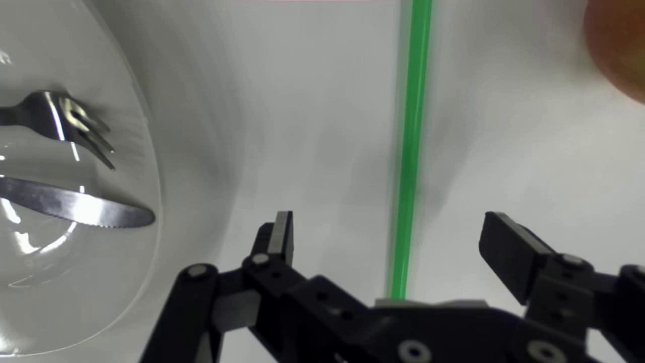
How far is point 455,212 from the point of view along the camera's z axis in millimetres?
177

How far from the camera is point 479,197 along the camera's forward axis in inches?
6.80

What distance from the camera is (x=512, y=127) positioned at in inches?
6.23

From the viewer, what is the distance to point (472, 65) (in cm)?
15.0

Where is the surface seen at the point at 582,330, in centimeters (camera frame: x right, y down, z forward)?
(6.0, 3.4, 7.8)

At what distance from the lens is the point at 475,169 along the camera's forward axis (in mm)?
167

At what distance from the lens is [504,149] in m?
0.163

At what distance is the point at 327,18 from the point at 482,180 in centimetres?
10.5

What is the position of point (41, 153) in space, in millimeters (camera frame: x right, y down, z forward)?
(-136, -14, 171)

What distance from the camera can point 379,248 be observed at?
188 millimetres

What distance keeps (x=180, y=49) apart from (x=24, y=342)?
203 millimetres

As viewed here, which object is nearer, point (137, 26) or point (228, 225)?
point (137, 26)

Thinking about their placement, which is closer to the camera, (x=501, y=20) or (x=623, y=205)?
(x=501, y=20)

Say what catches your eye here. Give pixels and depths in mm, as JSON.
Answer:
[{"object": "straw", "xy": [413, 116], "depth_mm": 159}]

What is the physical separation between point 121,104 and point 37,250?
114mm

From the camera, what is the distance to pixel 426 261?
0.189 m

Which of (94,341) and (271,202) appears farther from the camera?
(94,341)

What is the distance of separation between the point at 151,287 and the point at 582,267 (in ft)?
0.700
